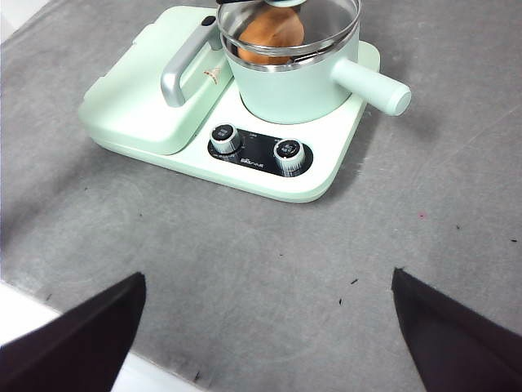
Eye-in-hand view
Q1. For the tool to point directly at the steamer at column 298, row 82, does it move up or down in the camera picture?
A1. up

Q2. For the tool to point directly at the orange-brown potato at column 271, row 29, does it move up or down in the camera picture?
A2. up

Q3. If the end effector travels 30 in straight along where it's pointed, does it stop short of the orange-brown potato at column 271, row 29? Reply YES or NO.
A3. NO

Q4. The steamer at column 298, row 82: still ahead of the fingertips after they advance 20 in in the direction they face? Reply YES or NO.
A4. NO

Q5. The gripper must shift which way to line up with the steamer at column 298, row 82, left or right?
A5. right

